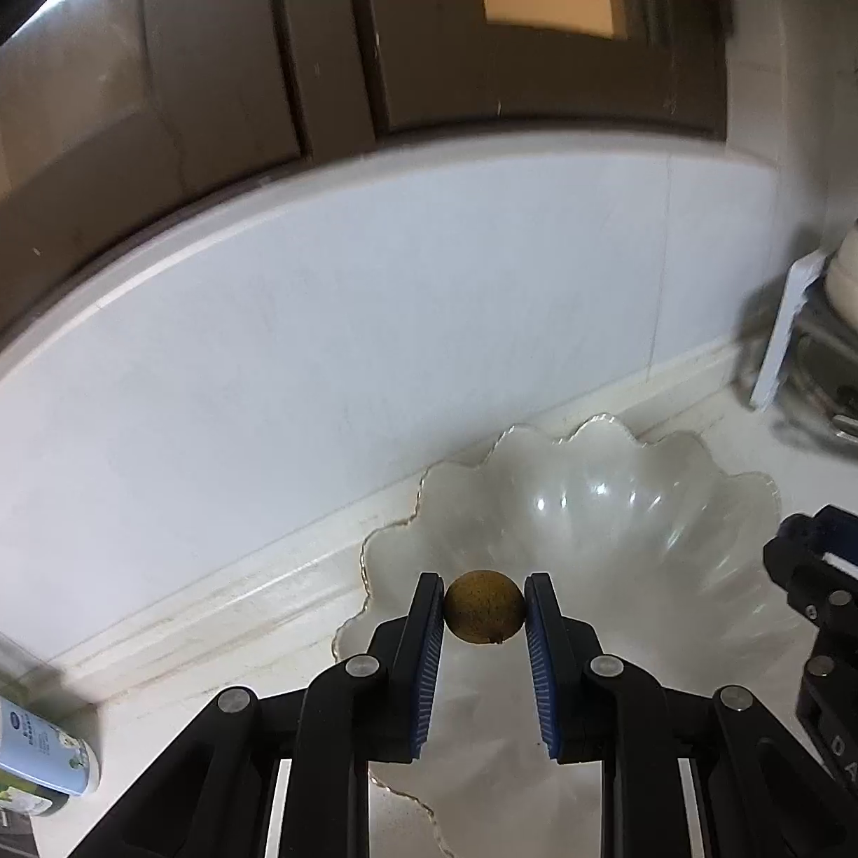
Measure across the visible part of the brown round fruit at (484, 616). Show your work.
True size ~ 2.1 cm
Edge pixels: (484, 570), (484, 644)
Size in the image = 644 - 570 = 74 px
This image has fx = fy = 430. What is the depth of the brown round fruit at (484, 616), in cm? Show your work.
Depth = focal length * true size / size in the image = 430 * 2.1 / 74 = 12.2 cm
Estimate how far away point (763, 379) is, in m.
0.345
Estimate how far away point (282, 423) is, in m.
0.212
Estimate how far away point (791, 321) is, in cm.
28.9
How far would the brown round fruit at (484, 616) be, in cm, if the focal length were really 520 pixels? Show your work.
Depth = focal length * true size / size in the image = 520 * 2.1 / 74 = 14.8 cm
